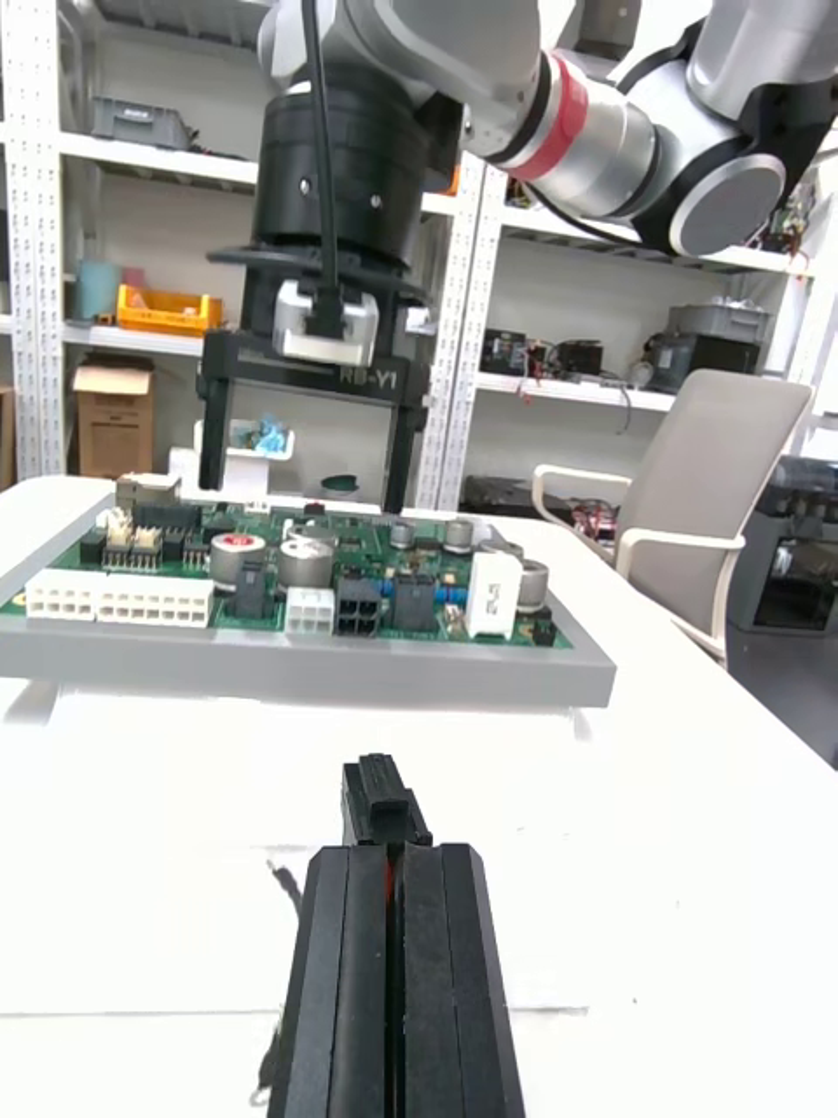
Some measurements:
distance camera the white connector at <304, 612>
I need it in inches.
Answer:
Roughly 8 inches
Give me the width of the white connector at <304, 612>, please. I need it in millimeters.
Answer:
Roughly 14 millimeters
